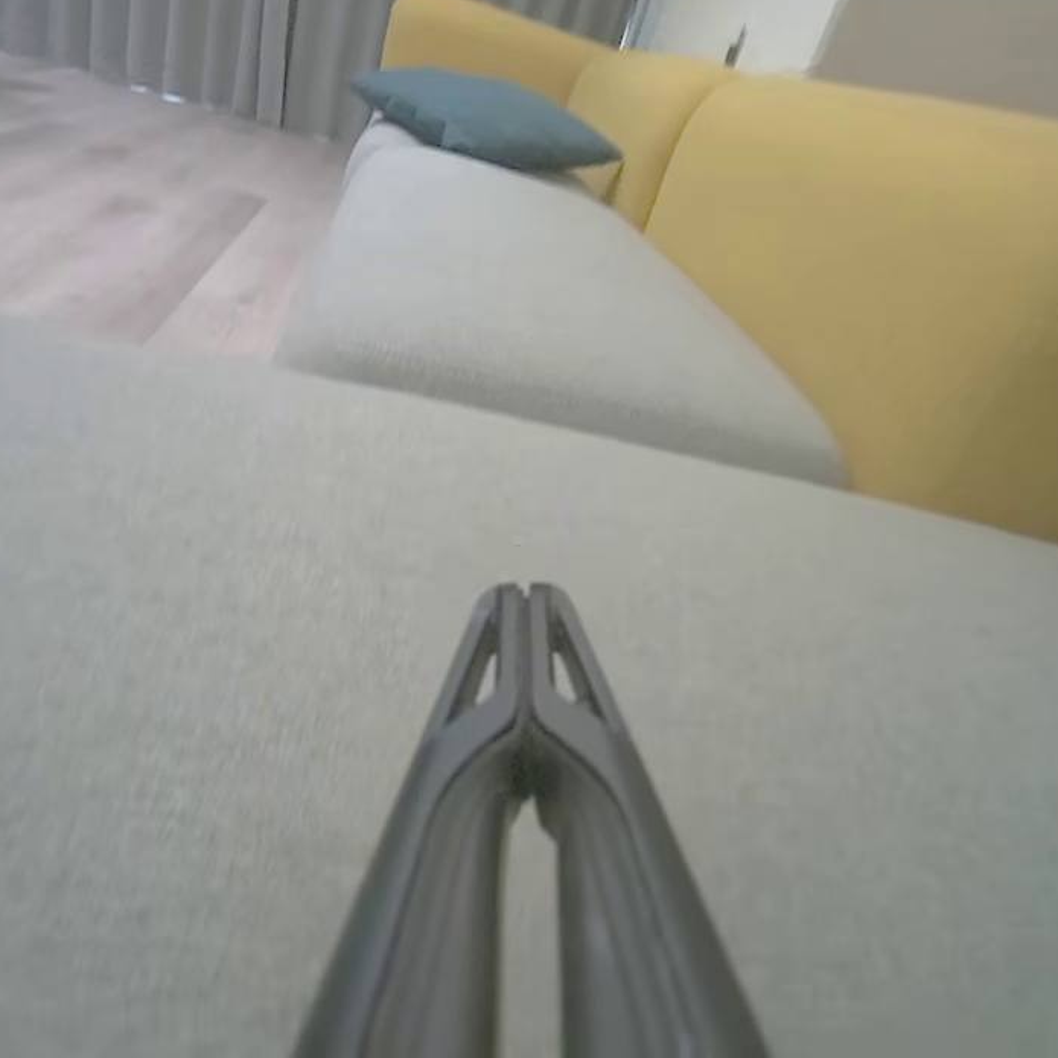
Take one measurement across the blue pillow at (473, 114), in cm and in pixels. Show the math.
Physical span ≈ 63.2 cm
Edges: (355, 80), (619, 156)
Span in the image = sqrt((619 - 355)^2 + (156 - 80)^2) = 275 px
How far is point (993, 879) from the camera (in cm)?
25.2
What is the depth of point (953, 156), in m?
0.766
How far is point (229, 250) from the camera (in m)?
1.720
